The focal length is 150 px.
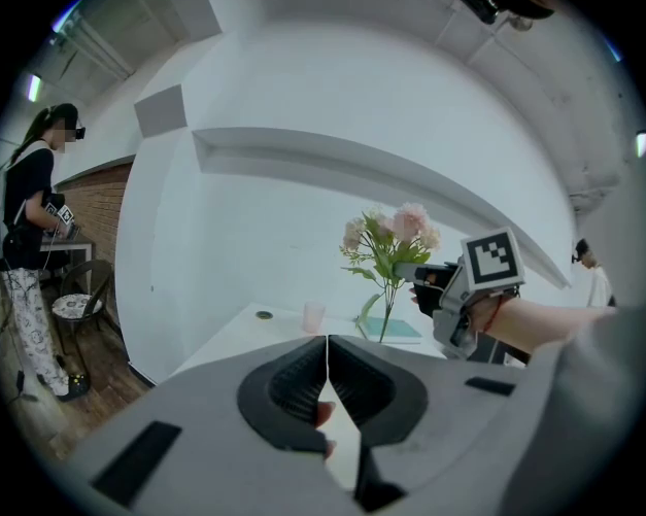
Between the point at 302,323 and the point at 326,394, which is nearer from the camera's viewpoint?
the point at 326,394

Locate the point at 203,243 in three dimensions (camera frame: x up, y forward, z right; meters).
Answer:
(0.069, 0.651, -0.584)

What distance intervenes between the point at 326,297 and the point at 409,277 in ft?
1.642

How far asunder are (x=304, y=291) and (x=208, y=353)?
1.446 ft

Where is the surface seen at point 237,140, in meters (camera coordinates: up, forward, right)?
(0.550, 0.570, -0.401)

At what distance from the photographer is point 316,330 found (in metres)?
0.544

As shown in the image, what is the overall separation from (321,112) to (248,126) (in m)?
0.297

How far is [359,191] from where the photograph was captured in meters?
0.668

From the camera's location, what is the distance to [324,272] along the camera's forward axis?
683 millimetres

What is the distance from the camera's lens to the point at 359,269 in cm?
29.6

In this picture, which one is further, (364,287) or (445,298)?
(364,287)

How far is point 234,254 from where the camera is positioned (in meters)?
0.661

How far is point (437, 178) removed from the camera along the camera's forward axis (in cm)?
55.6

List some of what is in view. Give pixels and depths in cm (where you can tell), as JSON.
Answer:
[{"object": "vase", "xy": [313, 316], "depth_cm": 53.3}, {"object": "person", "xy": [29, 220]}]

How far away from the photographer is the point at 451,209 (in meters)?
0.690

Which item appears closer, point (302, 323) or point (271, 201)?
point (302, 323)

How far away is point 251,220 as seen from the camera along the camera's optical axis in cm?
65.6

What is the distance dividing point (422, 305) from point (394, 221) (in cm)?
15.3
